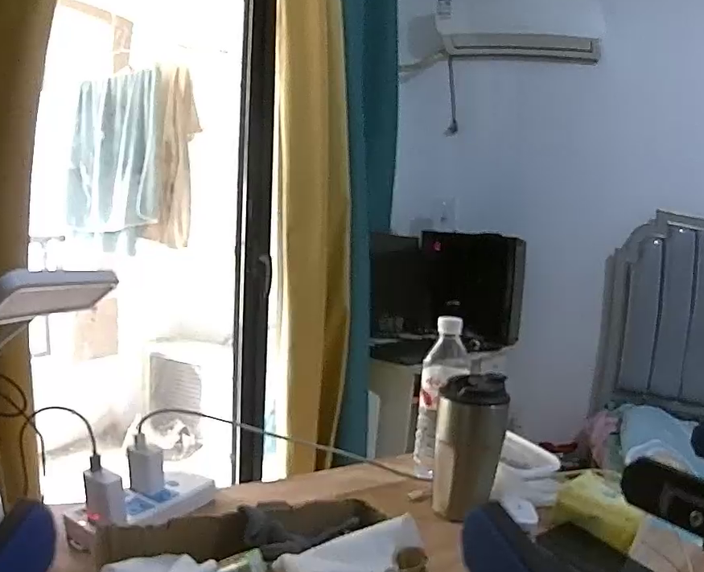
Estimate how far from the lens the spot at pixel (621,313) is.
Options: 2.0 m | 1.4 m
2.0 m

What's the range from the camera to the spot at pixel (363,406)?
Options: 2.5 m | 1.4 m | 0.8 m
1.4 m

Depth reading at the spot at pixel (164,571)?
Options: 0.3 m | 0.2 m | 0.1 m
0.3 m

Which one is deeper in the image, the spot at pixel (489,429) or the spot at pixel (189,426)?
Options: the spot at pixel (489,429) | the spot at pixel (189,426)
the spot at pixel (189,426)

Okay, the spot at pixel (54,96) versus the spot at pixel (299,466): which one's closer to the camera?
Options: the spot at pixel (54,96) | the spot at pixel (299,466)
the spot at pixel (299,466)

